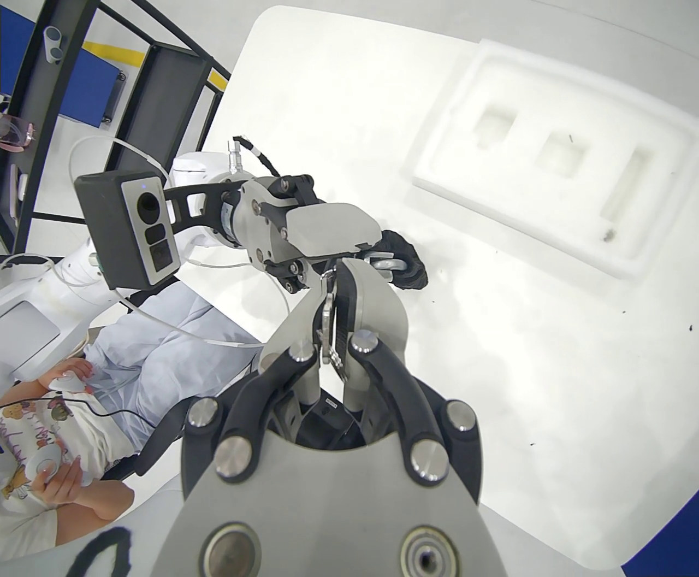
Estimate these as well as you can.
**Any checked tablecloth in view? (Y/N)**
N

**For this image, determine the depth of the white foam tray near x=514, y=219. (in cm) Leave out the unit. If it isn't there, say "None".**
32.8

